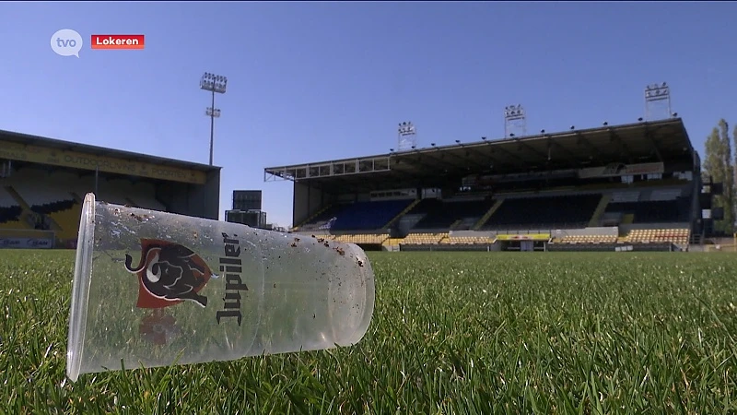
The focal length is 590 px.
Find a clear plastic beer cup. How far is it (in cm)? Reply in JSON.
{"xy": [207, 290], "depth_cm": 23.5}
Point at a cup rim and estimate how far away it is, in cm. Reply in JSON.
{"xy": [81, 287], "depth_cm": 23.2}
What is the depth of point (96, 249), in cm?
23.2
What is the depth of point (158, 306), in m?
0.233
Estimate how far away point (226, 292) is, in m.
0.236
